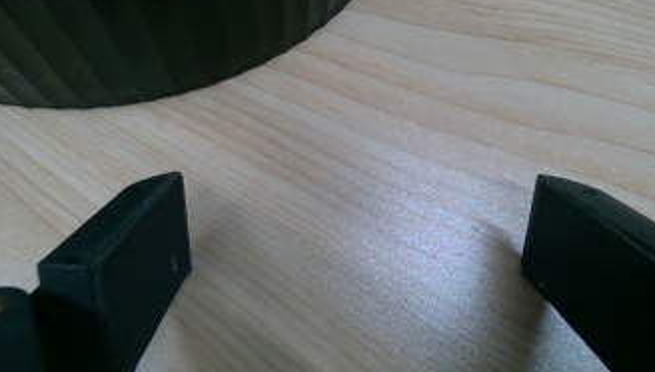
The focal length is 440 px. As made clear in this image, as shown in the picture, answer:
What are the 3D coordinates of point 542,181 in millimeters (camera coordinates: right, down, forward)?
(41, -1, 83)

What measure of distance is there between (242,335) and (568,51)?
0.410 feet

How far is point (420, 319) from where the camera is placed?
9.7 cm

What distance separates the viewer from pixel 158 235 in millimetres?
75

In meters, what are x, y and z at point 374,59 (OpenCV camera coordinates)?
(0.014, -0.038, 0.130)

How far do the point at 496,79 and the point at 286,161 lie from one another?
67 millimetres

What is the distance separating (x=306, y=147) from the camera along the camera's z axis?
11.6 cm

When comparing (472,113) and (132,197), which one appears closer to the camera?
(132,197)

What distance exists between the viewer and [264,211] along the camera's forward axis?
107 millimetres

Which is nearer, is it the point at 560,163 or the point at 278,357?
the point at 278,357

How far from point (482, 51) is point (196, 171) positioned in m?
0.092

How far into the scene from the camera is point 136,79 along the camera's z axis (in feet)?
0.368

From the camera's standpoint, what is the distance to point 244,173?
0.112 meters

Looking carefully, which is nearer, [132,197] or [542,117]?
[132,197]

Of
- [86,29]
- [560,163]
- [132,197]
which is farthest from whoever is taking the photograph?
[560,163]

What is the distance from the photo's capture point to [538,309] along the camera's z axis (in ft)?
0.323

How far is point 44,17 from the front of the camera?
0.294 feet

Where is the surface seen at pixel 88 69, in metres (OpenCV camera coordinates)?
(-0.060, -0.029, 0.105)

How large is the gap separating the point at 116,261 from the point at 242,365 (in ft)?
0.138

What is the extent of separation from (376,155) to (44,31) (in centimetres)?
8.3

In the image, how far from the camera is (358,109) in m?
0.122

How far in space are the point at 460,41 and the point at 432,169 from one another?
0.157ft

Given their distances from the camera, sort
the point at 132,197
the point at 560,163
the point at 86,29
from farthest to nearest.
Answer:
1. the point at 560,163
2. the point at 86,29
3. the point at 132,197
